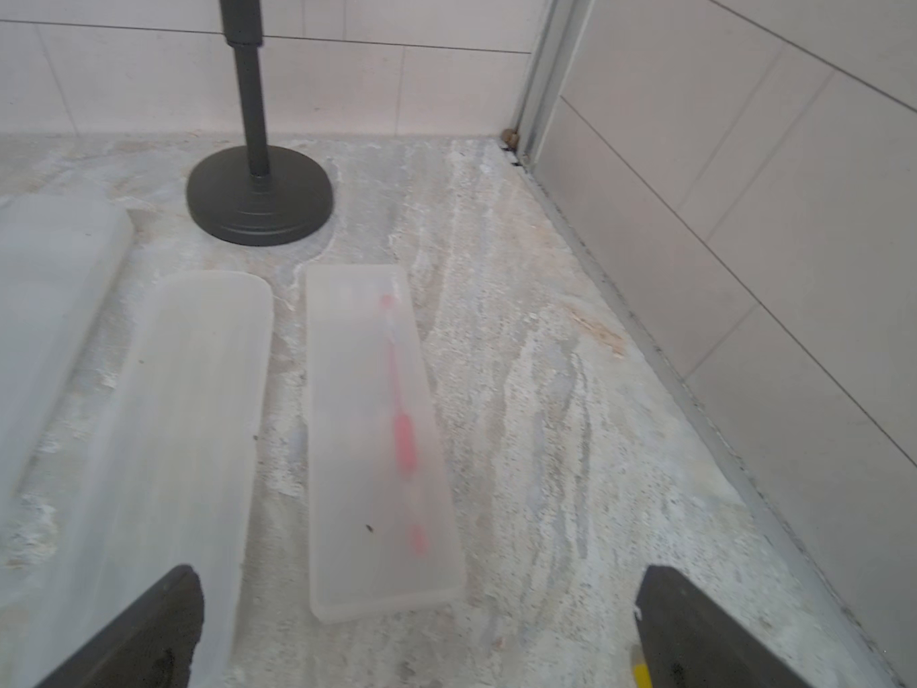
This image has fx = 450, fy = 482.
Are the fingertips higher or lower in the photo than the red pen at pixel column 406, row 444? Lower.
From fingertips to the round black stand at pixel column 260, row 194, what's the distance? 330 mm.
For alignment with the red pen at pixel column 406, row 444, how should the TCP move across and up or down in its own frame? 10 mm left, then 83 mm down.
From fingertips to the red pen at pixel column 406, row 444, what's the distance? 160 mm.
